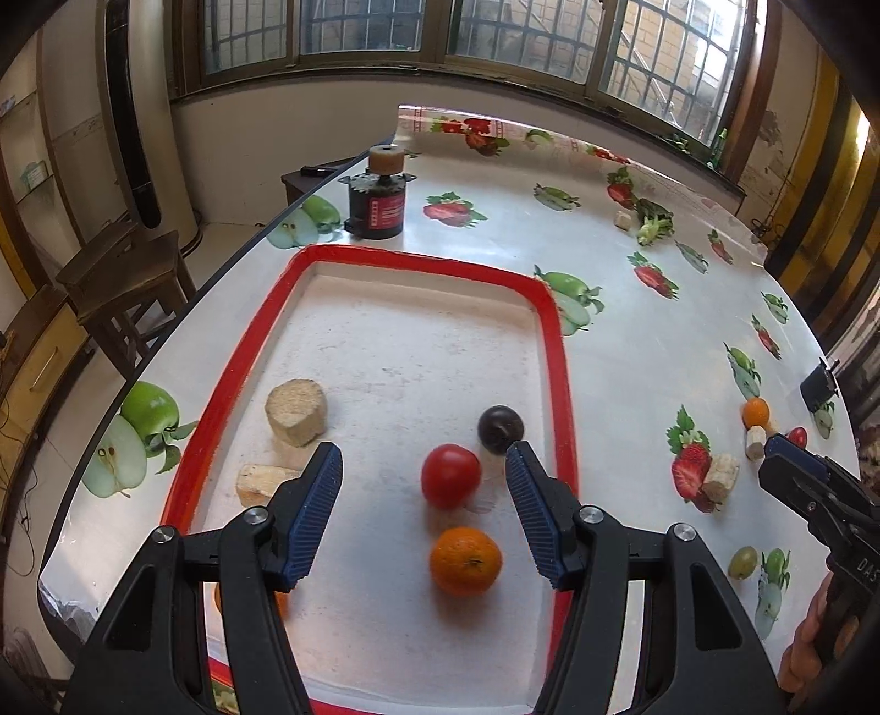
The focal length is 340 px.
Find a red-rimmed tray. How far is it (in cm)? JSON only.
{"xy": [553, 325], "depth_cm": 23.9}
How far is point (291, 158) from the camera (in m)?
1.311
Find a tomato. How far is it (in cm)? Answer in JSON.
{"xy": [451, 476], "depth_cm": 16.0}
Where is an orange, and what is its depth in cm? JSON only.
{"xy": [465, 560], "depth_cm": 13.2}
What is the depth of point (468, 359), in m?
0.239
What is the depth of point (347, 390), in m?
0.214
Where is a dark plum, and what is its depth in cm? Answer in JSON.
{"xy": [499, 429], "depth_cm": 18.4}
